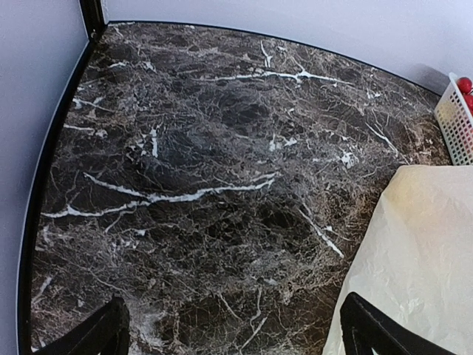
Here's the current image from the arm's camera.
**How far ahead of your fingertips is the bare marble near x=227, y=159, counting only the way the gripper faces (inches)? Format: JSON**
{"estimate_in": 8.8}

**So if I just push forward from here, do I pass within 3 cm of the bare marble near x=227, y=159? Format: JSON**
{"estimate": true}

